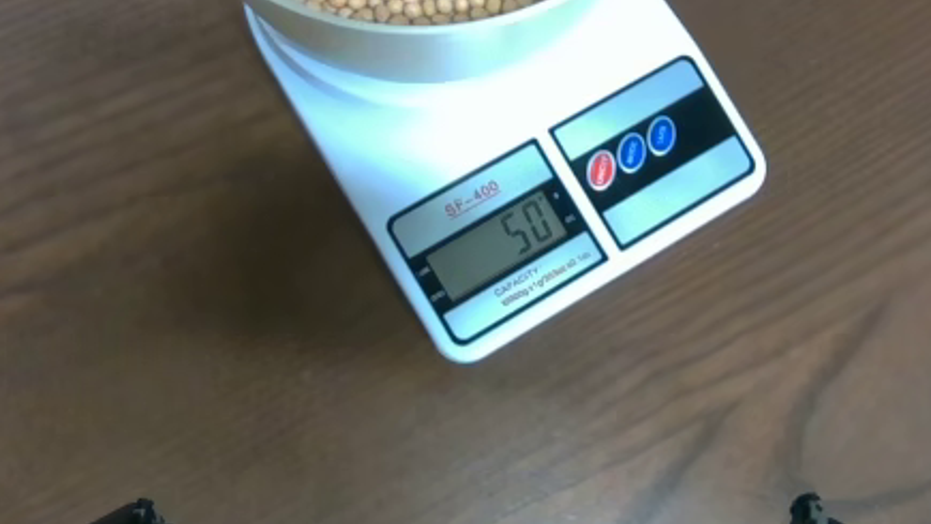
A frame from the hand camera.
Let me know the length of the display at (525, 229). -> 5.2 centimetres
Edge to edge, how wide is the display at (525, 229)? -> 2.0 centimetres
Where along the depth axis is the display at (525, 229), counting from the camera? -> 26.9 centimetres
